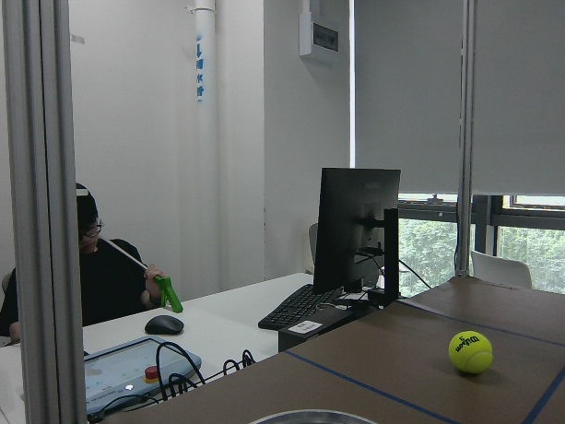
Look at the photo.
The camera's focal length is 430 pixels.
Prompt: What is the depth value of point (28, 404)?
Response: about 48.1 cm

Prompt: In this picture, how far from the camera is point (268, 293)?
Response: about 155.2 cm

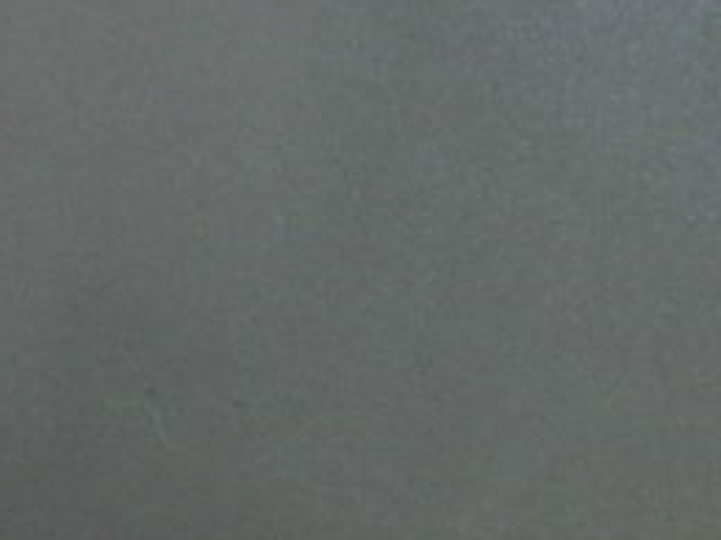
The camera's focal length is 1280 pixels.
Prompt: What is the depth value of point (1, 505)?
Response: about 17.3 cm

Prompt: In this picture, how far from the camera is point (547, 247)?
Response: about 16.9 cm

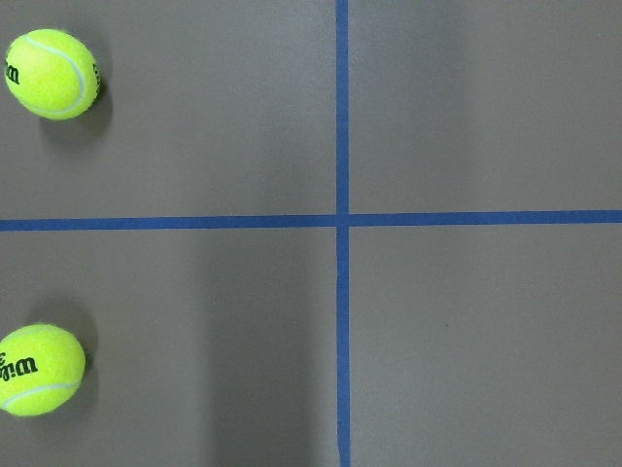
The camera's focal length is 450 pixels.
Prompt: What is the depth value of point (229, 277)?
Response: about 37.6 cm

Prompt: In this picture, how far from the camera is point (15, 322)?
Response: about 39.2 cm

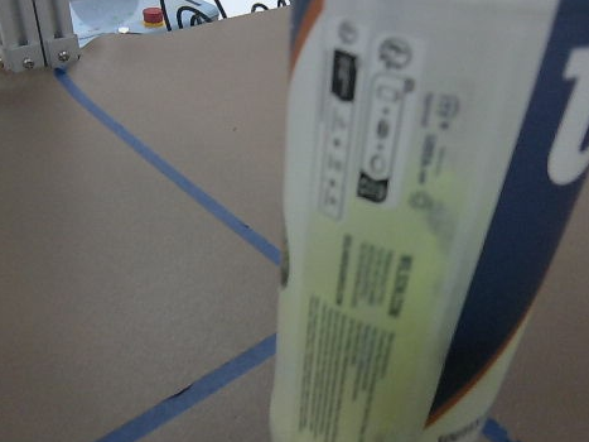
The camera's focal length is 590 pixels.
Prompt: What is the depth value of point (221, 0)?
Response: about 102.8 cm

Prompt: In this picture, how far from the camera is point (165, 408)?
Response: about 26.0 cm

